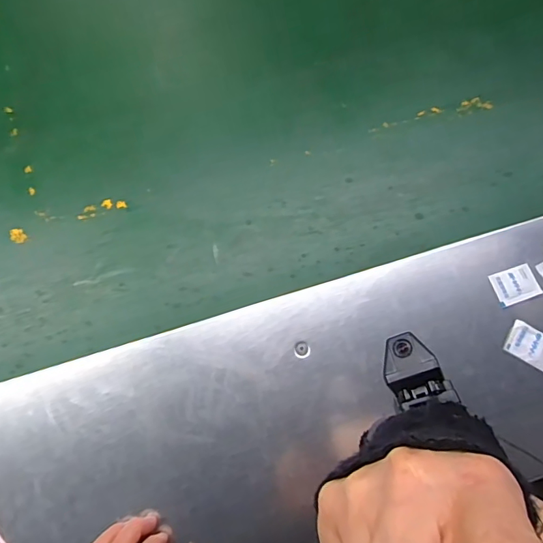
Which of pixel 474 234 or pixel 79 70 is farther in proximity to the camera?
pixel 79 70

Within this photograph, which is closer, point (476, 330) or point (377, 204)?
point (476, 330)

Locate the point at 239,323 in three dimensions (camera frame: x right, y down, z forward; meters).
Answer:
(-0.032, 0.052, 0.468)

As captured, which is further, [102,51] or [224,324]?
[102,51]

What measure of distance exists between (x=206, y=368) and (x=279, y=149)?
0.884 ft

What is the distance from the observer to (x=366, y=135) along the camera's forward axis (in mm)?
560

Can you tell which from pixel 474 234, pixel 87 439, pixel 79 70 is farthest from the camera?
pixel 79 70

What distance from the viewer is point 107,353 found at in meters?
0.463

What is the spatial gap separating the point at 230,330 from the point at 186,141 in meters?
0.248

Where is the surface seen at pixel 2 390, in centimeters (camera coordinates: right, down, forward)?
(-25.6, 11.3, 45.3)

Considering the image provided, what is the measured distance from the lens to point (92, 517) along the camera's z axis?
0.419 metres

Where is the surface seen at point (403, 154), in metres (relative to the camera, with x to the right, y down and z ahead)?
(0.157, -0.140, 0.554)

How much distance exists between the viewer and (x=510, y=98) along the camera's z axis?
57.1cm

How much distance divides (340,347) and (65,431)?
0.891ft

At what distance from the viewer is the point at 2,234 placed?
1.732 ft

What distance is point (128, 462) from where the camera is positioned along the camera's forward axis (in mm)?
432

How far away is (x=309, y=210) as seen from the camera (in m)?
0.535

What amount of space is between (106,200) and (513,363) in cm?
46.4

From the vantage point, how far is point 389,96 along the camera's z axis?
1.894ft

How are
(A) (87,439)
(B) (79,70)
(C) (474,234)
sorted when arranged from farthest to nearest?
(B) (79,70), (C) (474,234), (A) (87,439)

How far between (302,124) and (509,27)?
12.21 inches

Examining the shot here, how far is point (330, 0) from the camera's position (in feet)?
2.027

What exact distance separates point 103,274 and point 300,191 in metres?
0.239
